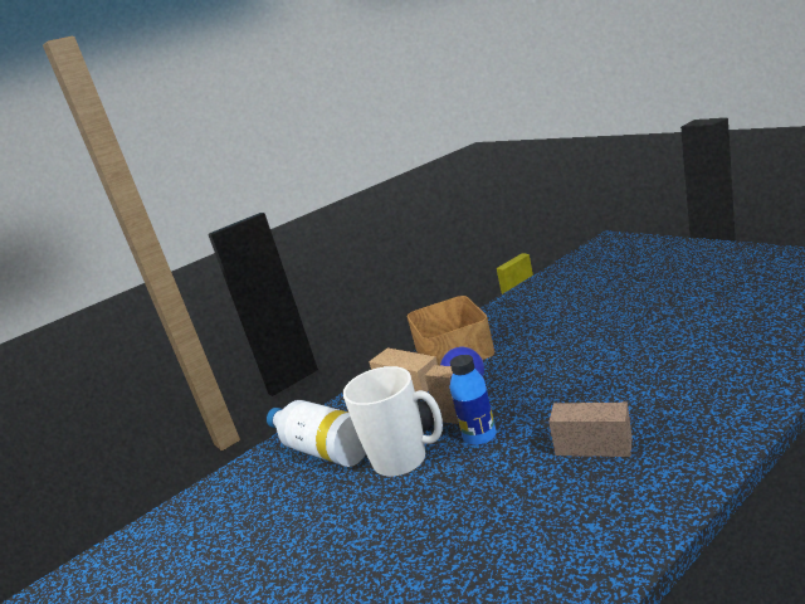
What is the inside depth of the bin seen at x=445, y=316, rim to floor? 6 cm
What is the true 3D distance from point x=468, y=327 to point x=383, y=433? 29 cm
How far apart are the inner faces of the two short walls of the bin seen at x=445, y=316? 12 cm
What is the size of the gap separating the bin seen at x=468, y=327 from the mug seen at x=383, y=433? 17 cm
